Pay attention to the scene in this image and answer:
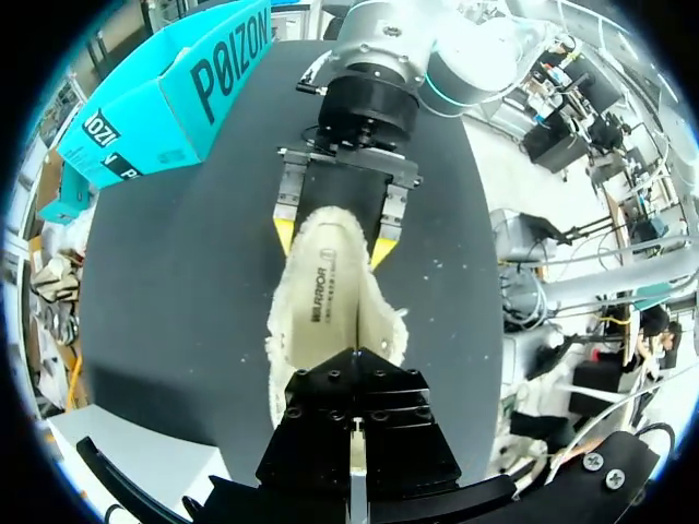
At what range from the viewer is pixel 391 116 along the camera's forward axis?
12.2 centimetres

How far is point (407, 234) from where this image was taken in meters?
0.269

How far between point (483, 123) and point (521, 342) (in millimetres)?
1708

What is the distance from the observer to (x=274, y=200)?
24.7cm

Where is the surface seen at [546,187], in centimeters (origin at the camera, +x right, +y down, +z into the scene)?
(170.5, -75.9, 149.2)

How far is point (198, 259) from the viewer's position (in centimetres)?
21.8

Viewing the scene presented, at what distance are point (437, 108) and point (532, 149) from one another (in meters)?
1.936

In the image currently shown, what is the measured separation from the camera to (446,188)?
0.296 meters

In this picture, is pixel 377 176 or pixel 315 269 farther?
pixel 377 176

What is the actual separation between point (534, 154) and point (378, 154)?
2167mm

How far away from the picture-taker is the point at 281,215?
19.4 cm

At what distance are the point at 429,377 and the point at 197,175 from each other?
393mm

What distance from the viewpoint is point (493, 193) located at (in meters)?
1.279

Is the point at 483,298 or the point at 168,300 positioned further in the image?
the point at 483,298

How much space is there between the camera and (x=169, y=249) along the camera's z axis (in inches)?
8.32

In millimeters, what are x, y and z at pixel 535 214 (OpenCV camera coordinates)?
(1353, -429, 1363)

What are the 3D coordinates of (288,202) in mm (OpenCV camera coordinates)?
(-63, -60, 193)

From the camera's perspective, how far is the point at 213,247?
224 millimetres

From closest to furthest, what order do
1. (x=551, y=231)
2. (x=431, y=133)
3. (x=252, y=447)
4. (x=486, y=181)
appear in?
(x=252, y=447)
(x=431, y=133)
(x=551, y=231)
(x=486, y=181)

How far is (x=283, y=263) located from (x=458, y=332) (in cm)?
21.9

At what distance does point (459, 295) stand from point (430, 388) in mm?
120

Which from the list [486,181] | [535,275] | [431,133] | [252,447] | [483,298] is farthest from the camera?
[486,181]

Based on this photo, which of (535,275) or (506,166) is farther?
(506,166)
